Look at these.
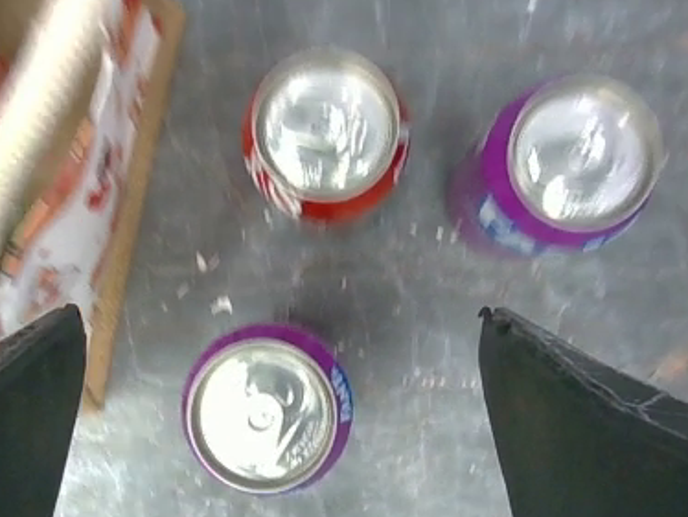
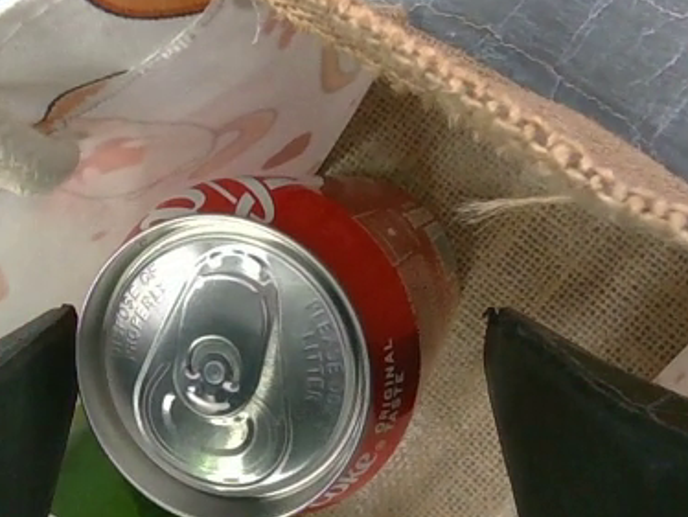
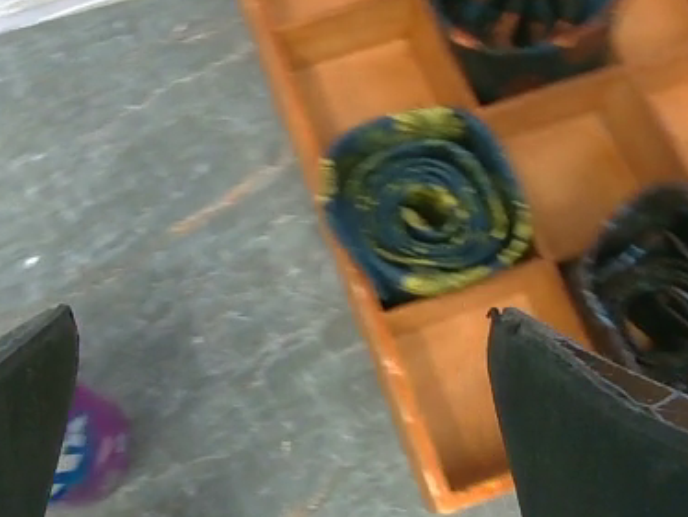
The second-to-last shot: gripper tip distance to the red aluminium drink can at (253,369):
33 millimeters
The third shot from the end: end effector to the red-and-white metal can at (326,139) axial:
116 millimeters
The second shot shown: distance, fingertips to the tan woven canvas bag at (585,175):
92 millimeters
